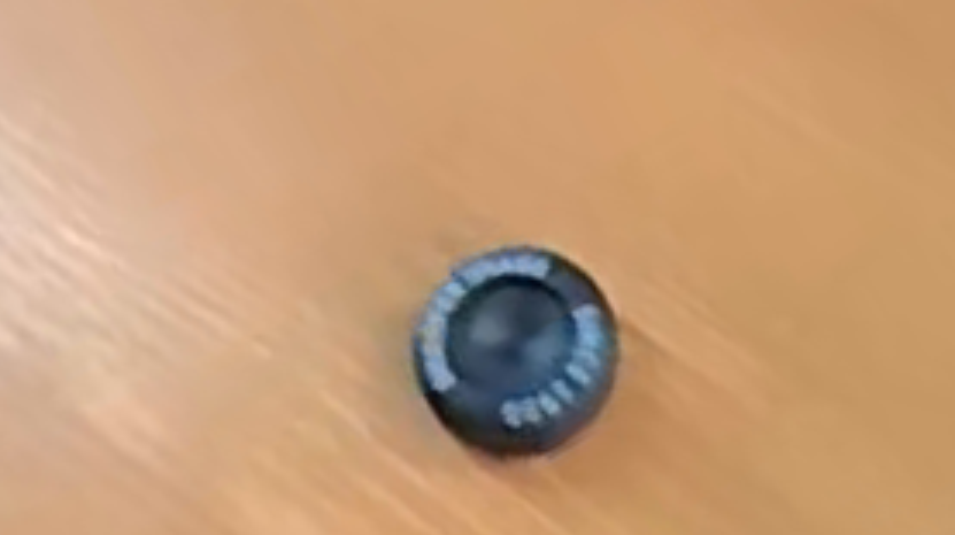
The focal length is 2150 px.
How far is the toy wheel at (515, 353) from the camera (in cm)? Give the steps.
Opposite edges: (515, 246), (515, 459)
True size ≈ 5.4 cm
Apparent size = 459 − 246 = 213 px
Distance = focal length × true size ÷ apparent size = 2150 × 5.4 ÷ 213 = 54.5 cm
